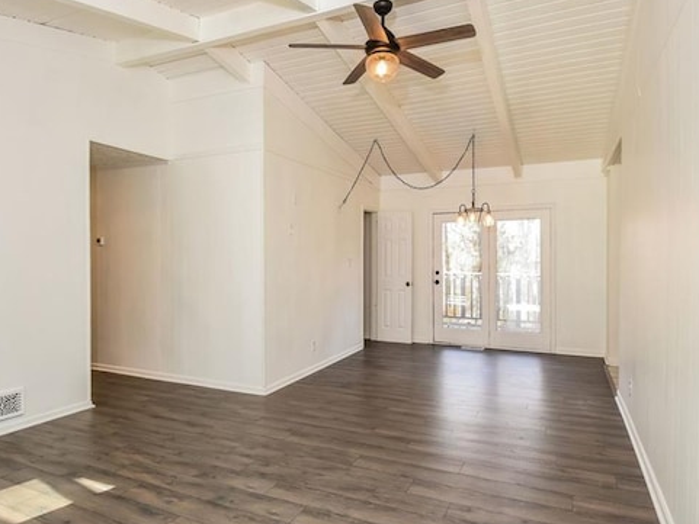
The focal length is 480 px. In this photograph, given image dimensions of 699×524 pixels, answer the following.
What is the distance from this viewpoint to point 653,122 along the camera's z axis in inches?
118

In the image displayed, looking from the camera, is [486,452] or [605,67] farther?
[605,67]

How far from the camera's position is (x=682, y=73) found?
2323 millimetres

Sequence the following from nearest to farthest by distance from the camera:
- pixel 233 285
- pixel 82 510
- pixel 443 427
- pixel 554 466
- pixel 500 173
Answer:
pixel 82 510 < pixel 554 466 < pixel 443 427 < pixel 233 285 < pixel 500 173

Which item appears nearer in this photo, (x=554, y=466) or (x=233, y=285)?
(x=554, y=466)

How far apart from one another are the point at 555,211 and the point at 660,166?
14.5 feet

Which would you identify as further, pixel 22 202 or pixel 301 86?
pixel 301 86

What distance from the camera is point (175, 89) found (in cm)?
537

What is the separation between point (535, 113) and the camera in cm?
553

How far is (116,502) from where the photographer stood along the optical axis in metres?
2.73

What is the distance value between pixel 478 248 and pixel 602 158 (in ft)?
6.85

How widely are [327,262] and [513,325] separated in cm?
312

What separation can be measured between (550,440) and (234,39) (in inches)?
169

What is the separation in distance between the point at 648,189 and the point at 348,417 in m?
2.92

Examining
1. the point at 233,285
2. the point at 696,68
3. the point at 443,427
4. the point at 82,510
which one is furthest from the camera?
the point at 233,285

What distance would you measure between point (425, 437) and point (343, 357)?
297 cm

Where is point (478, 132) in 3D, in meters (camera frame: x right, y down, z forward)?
(1.64, -1.64, 6.10)

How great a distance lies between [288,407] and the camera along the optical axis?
4.52m

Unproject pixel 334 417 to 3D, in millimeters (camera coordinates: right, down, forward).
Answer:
(-131, 1392, 4233)

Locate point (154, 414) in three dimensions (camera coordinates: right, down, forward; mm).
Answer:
(-1781, 1396, 4304)

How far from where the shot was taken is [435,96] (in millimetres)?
5349

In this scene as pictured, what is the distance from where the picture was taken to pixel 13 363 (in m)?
3.94

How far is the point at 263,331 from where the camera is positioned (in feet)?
16.1
